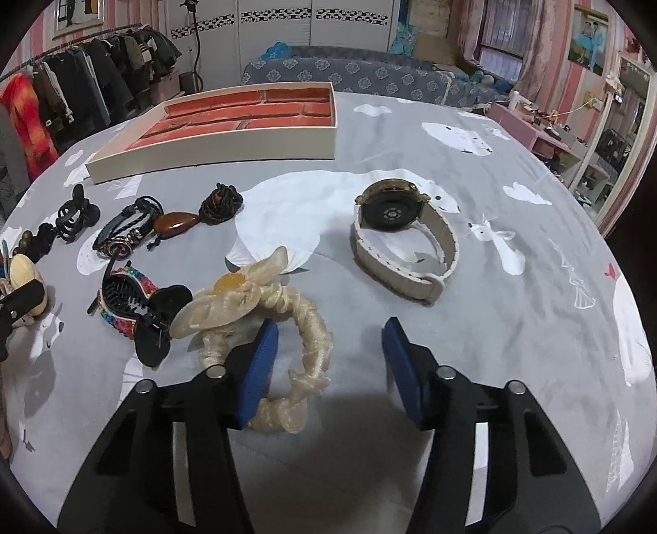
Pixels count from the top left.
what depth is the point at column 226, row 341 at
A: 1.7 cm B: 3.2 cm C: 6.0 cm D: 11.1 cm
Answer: D
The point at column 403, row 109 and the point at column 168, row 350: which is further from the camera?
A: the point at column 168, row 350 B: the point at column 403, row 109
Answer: B
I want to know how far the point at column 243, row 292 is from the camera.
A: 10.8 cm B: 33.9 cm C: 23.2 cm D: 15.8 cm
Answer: A
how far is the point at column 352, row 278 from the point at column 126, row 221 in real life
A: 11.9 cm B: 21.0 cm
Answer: B
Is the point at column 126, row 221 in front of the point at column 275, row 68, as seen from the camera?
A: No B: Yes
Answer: B
